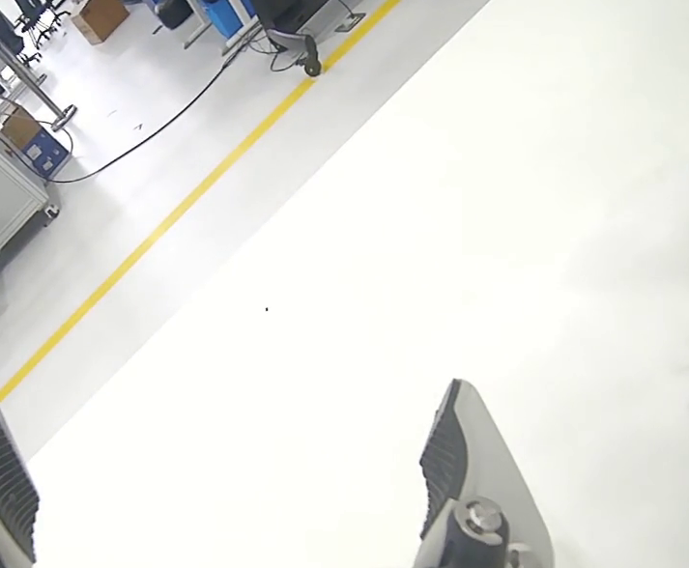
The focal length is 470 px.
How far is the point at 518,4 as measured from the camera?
0.556 metres

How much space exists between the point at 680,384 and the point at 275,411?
24.6 cm

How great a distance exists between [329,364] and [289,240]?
0.156 metres

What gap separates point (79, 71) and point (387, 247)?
18.099ft

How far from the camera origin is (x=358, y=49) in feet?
6.996

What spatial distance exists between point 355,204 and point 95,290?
6.189 feet

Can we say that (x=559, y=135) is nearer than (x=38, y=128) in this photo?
Yes

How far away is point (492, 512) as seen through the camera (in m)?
0.092

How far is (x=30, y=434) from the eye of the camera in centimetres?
155.2

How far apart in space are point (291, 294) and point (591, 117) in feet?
0.885

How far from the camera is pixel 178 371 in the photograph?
1.373 ft

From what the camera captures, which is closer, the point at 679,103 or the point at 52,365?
the point at 679,103

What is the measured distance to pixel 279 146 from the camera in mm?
1979

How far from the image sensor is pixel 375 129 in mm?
524

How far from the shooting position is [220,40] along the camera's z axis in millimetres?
3113

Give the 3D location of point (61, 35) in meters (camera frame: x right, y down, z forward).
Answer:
(-3.921, -3.579, 6.239)

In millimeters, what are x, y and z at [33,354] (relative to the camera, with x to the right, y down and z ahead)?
(-1435, 301, 1881)

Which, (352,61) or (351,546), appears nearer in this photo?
(351,546)

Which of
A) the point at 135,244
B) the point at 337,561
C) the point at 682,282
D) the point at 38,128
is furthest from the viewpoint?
the point at 38,128

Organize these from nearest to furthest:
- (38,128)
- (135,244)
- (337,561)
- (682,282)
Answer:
(337,561) → (682,282) → (135,244) → (38,128)

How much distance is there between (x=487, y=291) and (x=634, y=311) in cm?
8.5

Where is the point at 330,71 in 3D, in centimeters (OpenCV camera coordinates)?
(-7.2, -89.1, 213.9)

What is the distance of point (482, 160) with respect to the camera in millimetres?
438
